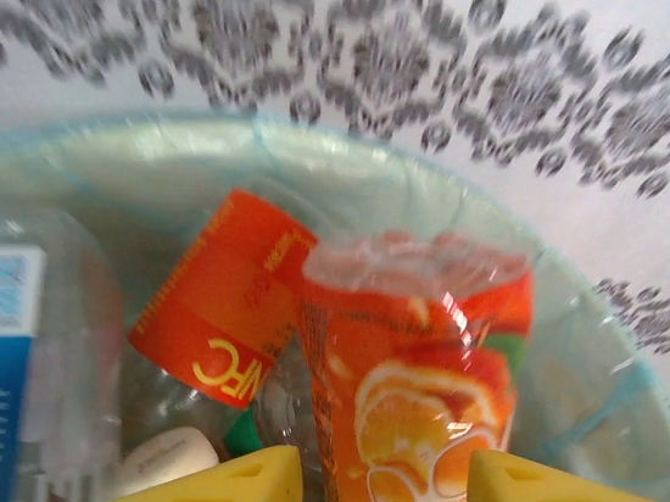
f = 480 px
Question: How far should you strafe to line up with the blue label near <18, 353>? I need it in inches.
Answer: 3.8 in left.

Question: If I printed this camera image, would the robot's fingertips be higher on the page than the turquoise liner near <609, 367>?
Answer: No.

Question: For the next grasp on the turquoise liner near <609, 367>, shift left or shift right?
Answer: Right.

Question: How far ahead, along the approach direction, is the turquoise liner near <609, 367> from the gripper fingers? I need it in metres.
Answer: 0.083 m.

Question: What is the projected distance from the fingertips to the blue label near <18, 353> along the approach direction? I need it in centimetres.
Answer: 3.5 cm.

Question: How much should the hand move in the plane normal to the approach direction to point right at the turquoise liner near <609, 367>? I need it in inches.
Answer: 3.4 in right; 1.3 in down.

